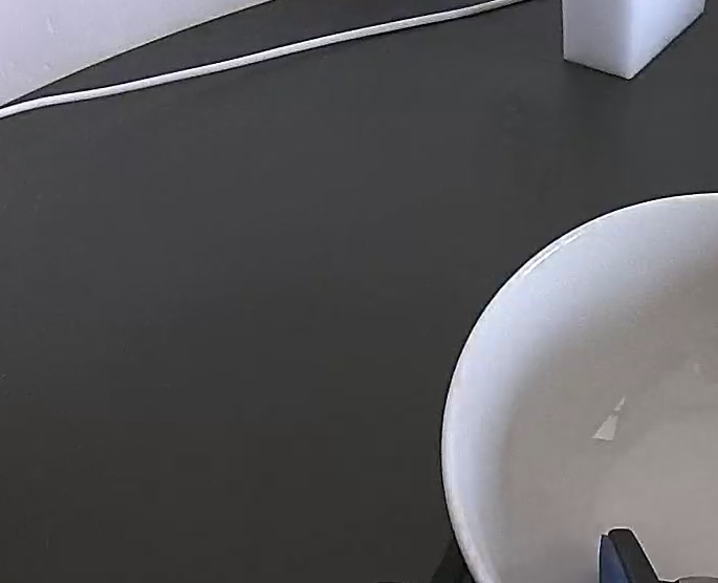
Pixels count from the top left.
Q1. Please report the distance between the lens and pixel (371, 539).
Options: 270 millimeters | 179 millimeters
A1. 179 millimeters

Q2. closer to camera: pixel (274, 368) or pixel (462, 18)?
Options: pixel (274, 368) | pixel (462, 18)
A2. pixel (274, 368)

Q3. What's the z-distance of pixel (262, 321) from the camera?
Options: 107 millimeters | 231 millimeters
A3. 231 millimeters

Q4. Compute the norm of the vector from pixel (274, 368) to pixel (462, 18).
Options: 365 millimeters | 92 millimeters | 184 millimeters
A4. 184 millimeters

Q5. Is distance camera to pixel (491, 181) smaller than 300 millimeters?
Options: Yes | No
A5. Yes

